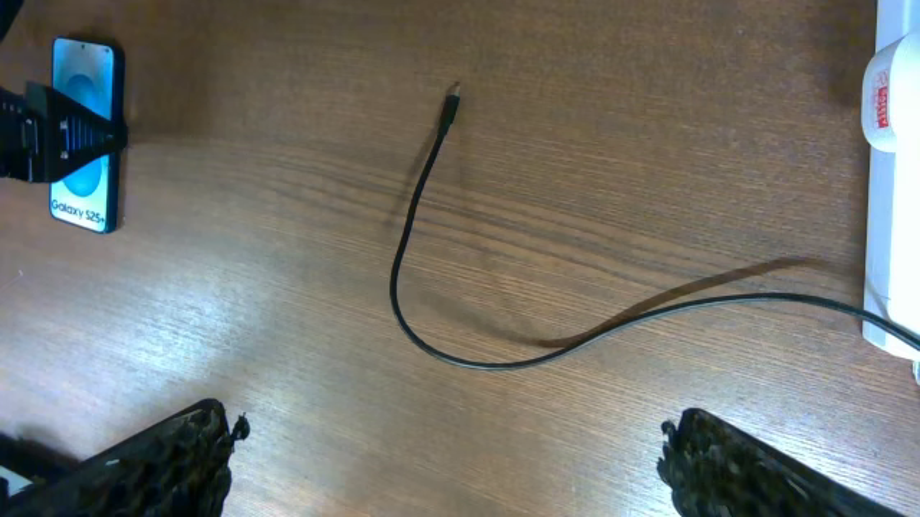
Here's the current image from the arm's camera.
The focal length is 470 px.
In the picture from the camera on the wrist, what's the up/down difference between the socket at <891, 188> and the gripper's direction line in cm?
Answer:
up by 0.9
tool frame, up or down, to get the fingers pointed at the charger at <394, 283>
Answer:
down
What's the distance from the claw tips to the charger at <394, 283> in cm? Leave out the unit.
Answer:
24.1
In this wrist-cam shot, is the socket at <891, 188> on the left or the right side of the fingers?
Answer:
right
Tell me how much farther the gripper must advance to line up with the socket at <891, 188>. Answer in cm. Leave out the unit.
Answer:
14.4
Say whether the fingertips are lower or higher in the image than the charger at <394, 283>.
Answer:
lower
